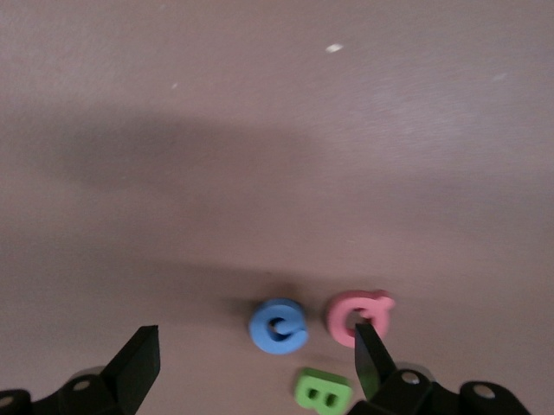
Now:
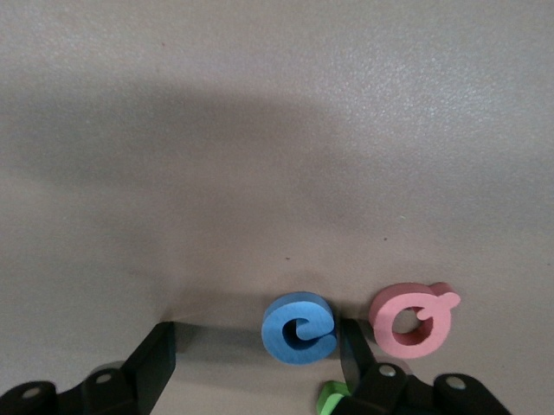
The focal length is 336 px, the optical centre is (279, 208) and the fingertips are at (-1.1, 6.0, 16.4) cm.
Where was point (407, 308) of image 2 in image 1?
[354, 309]
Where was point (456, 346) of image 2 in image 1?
[393, 338]
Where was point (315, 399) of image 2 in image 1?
[292, 381]
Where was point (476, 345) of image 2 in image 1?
[411, 337]
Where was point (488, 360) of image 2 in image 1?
[421, 348]
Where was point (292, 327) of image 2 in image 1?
[272, 324]
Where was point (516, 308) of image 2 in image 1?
[438, 308]
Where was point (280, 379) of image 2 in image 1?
[261, 363]
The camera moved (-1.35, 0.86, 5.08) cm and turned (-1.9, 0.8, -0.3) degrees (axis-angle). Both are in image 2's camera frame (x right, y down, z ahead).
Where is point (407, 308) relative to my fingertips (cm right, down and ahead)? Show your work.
Match in image 1: (354, 309)
Lens distortion: small
With the camera's turn undone = (354, 309) rotated by (1.9, -0.8, 0.3) degrees = (348, 297)
Parallax in x = 348 - 407 = -59 px
Pixels from centre = 348 - 279 = 69 px
Depth = (focal length × move right - pixels from centre × move ahead) / parallax = (336 × (-1.35) - 69 × 5.08) / (-59) = (-453.6 - 350.52) / (-59) = -804.12 / (-59) = 13.6 cm
Right of the camera = (x - centre x) × depth / focal length = (407 - 279) × 13.6 / 336 = 5.2 cm
Down from the camera = (y - centre y) × depth / focal length = (308 - 208) × 13.6 / 336 = 4.0 cm
From the fingertips = (right, down, depth) - fingertips = (5.2, 4.0, 13.6) - (-1.1, 6.0, 16.4) = (6.3, -2.0, -2.8) cm
Between the fingers? no
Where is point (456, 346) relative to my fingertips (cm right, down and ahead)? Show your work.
Match in image 1: (393, 338)
Lens distortion: small
With the camera's turn undone = (393, 338) rotated by (1.9, -0.8, 0.3) degrees = (386, 325)
Parallax in x = 386 - 456 = -70 px
Pixels from centre = 386 - 279 = 107 px
Depth = (focal length × move right - pixels from centre × move ahead) / parallax = (336 × (-1.35) - 107 × 5.08) / (-70) = (-453.6 - 543.56) / (-70) = -997.16 / (-70) = 14.2 cm
Right of the camera = (x - centre x) × depth / focal length = (456 - 279) × 14.2 / 336 = 7.5 cm
Down from the camera = (y - centre y) × depth / focal length = (346 - 208) × 14.2 / 336 = 5.8 cm
From the fingertips = (right, down, depth) - fingertips = (7.5, 5.8, 14.2) - (-1.1, 6.0, 16.4) = (8.6, -0.2, -2.2) cm
Between the fingers? no
